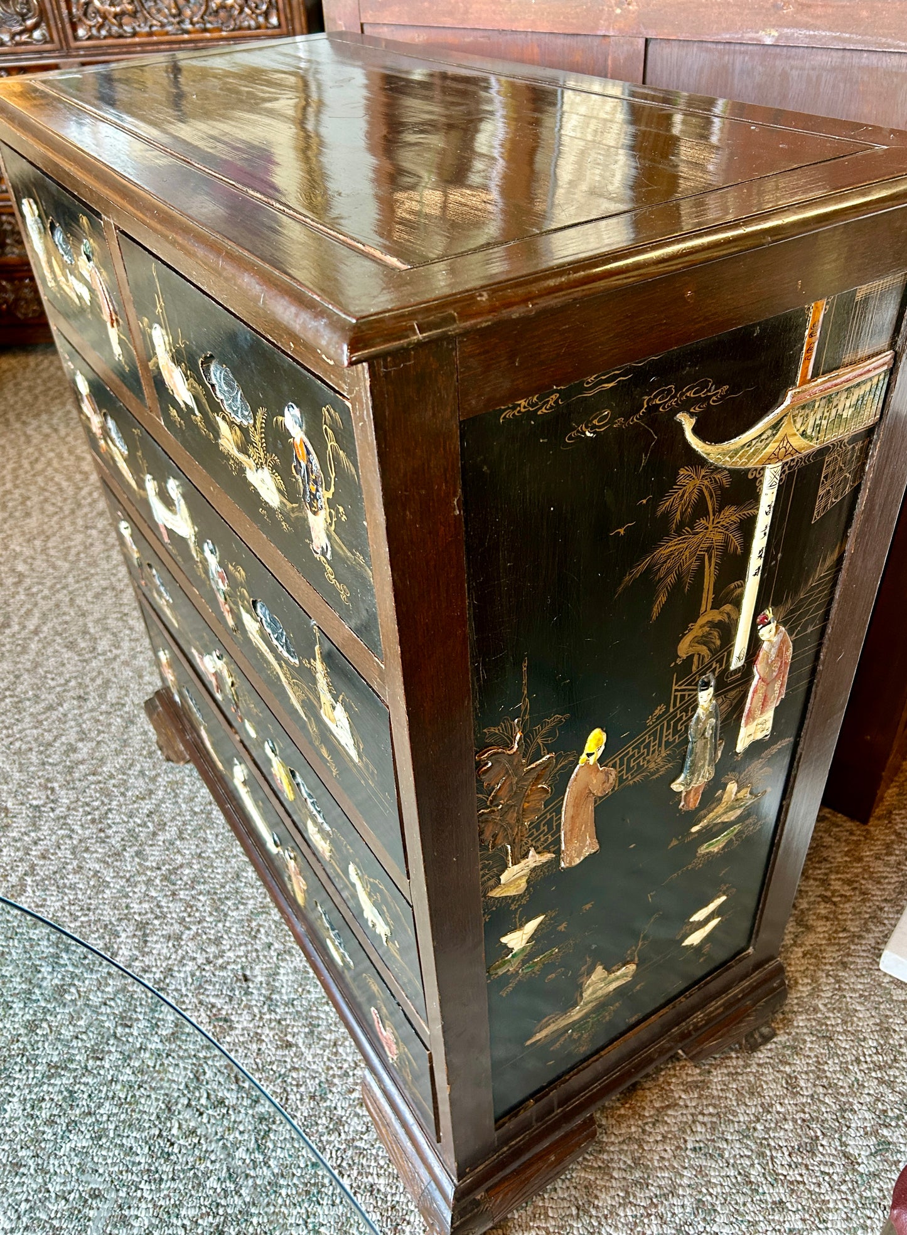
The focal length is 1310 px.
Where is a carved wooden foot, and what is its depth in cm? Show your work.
Location: (742, 1018)
Edges: (691, 1061), (785, 981)
Size in the image = √((785 − 691)² + (1061 − 981)²) = 123 px
Physical size ≈ 12.0 cm
Distance from the camera = focal length × physical size / size in the image = 1310 × 12.0 / 123 = 127.8 cm
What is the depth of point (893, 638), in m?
1.355
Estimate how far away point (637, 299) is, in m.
0.716
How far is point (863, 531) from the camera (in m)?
0.949
